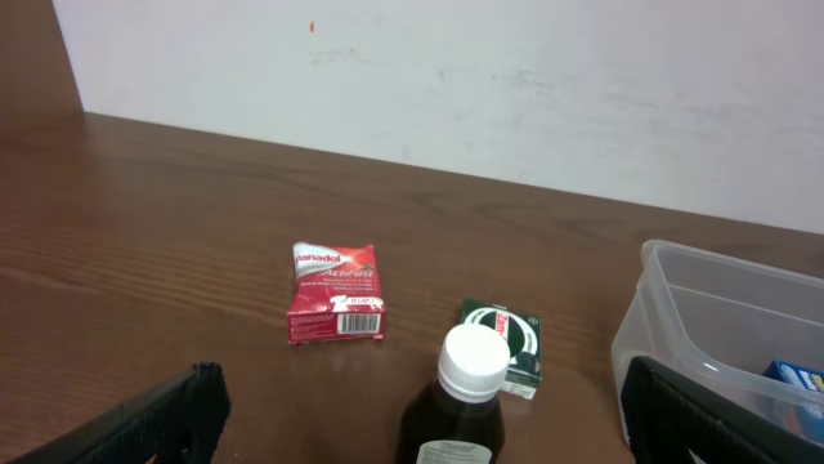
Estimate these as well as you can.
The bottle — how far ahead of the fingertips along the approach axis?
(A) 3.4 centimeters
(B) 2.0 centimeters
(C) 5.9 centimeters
C
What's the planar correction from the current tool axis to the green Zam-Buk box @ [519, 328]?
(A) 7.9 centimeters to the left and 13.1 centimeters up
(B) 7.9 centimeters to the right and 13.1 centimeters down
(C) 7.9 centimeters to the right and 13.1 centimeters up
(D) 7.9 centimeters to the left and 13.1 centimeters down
B
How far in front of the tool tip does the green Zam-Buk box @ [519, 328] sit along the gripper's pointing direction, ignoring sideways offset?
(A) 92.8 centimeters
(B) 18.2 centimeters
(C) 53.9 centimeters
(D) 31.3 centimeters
B
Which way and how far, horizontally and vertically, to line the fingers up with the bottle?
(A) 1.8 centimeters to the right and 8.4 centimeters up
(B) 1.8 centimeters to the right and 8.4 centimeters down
B
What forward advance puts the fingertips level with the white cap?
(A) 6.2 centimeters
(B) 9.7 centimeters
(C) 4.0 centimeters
A
